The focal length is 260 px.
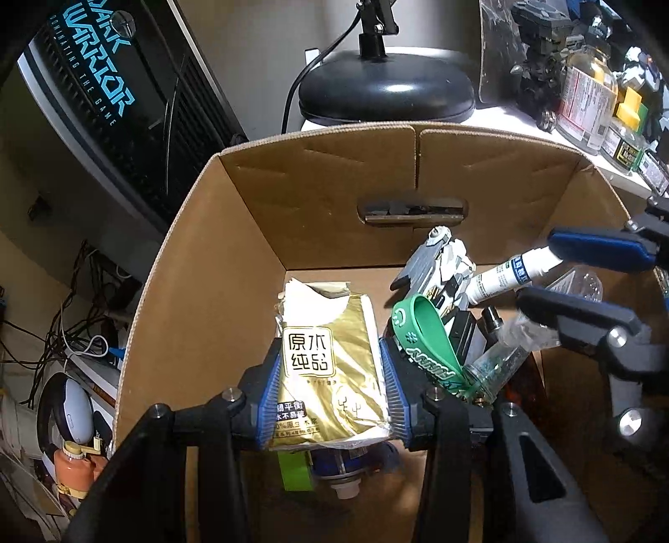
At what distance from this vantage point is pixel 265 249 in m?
0.22

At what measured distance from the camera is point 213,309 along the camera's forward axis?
0.15 m

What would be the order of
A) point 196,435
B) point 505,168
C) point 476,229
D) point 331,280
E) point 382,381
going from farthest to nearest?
1. point 331,280
2. point 476,229
3. point 505,168
4. point 382,381
5. point 196,435

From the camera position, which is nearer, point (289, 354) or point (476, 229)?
point (289, 354)

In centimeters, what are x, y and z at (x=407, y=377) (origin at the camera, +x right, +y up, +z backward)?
(2.7, -3.6, -8.8)

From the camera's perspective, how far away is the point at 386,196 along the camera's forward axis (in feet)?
0.57

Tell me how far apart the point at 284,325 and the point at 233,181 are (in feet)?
0.39

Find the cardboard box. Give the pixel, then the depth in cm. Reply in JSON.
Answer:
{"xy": [318, 209], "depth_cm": 19.0}

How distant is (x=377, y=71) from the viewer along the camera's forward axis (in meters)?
0.15

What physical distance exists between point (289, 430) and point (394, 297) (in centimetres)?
17.7

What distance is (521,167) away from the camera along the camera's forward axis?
0.420ft

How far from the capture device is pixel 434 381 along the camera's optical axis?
158 millimetres

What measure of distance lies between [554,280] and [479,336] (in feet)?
0.30

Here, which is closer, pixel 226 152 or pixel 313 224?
pixel 226 152

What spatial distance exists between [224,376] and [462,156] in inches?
8.18

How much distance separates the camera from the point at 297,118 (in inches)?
7.26

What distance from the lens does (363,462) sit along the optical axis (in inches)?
5.71

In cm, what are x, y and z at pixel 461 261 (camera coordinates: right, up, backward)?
(9.7, 1.4, -18.0)
